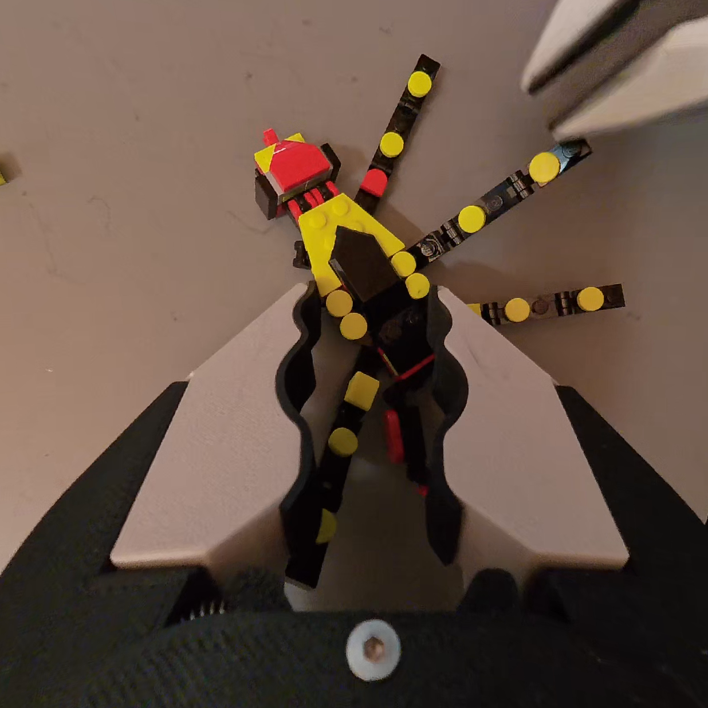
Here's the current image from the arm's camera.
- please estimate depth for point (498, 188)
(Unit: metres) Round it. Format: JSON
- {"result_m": 0.14}
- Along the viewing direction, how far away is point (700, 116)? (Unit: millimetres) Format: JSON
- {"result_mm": 191}
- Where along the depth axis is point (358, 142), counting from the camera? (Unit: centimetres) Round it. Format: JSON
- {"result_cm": 16}
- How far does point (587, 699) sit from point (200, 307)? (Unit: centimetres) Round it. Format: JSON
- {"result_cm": 13}
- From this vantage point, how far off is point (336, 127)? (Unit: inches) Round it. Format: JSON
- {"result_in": 6}
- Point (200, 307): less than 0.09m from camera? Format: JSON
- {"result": false}
